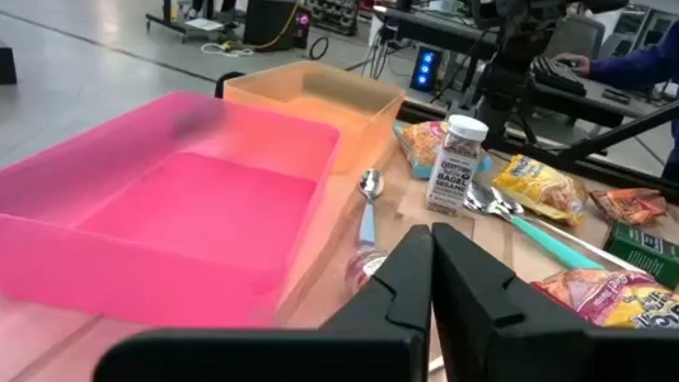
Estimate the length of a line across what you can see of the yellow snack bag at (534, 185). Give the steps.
Physical size ≈ 10.7 cm
Edges: (504, 171), (582, 207)
Size in pixels = √((582 - 504)² + (207 - 171)²) = 86 px
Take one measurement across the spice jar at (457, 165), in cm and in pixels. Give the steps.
Physical size ≈ 4.3 cm
Edges: (437, 159), (474, 171)
Size in pixels = √((474 - 437)² + (171 - 159)²) = 39 px
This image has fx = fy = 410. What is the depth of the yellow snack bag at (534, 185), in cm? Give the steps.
Depth = focal length × physical size / size in pixels = 410 × 10.7 / 86 = 51.0 cm
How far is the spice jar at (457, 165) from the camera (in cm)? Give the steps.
Depth = focal length × physical size / size in pixels = 410 × 4.3 / 39 = 45.2 cm
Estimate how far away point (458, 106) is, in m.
0.846
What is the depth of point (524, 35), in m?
0.582
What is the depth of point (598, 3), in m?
0.483
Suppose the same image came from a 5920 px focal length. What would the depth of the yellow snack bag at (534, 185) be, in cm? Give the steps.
Depth = focal length × physical size / size in pixels = 5920 × 10.7 / 86 = 736.6 cm
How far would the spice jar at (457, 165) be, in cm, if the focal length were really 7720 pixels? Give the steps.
Depth = focal length × physical size / size in pixels = 7720 × 4.3 / 39 = 851.2 cm
